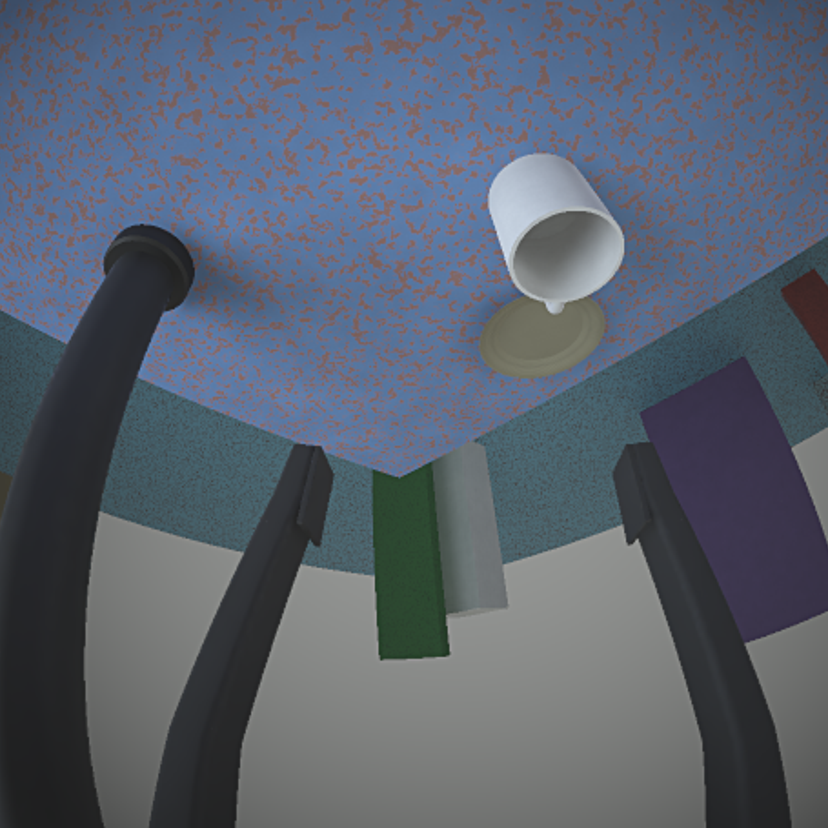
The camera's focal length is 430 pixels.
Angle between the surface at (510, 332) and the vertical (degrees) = 89°
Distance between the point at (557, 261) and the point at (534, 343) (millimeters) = 143 millimetres
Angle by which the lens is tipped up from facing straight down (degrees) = 57°
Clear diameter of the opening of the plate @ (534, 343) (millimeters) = 133 millimetres
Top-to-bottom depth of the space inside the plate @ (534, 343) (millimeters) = 10 millimetres
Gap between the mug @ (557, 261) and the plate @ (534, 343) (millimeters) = 24 millimetres
